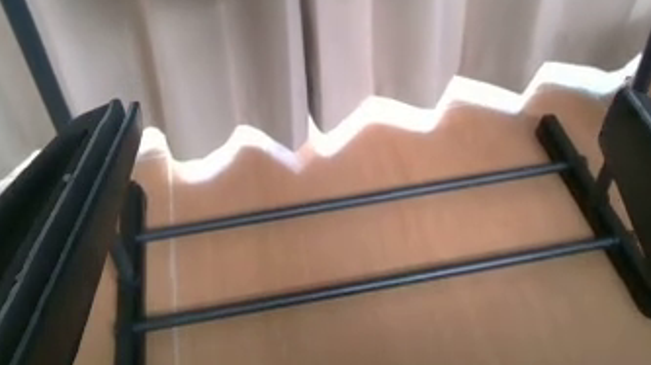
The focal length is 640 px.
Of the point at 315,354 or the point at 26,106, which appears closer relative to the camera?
the point at 315,354

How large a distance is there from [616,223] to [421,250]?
30.8 centimetres

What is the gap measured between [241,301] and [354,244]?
202 mm

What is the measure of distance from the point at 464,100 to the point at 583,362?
548mm

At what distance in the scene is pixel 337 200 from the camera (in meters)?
1.10

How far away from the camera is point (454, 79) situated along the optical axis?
47.98 inches

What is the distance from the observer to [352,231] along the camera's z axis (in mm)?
1069

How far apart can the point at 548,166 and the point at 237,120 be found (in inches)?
21.80

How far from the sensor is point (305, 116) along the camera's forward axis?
3.692ft

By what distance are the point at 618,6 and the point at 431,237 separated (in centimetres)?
54.7

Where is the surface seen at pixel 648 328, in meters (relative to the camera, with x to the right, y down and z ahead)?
(0.457, 0.207, 0.929)

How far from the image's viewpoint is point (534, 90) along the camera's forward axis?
1.25m

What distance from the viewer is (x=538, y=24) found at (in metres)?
1.10

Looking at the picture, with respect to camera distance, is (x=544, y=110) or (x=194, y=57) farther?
(x=544, y=110)

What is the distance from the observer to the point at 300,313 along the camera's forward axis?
3.183ft

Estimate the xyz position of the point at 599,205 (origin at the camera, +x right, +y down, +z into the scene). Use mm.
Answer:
(439, 36, 1041)

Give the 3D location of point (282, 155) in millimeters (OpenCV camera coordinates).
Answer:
(-80, -54, 1185)

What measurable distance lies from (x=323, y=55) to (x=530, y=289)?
484 mm

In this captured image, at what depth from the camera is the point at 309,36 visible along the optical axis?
1.01 metres

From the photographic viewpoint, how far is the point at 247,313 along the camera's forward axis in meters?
0.97

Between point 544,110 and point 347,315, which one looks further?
point 544,110
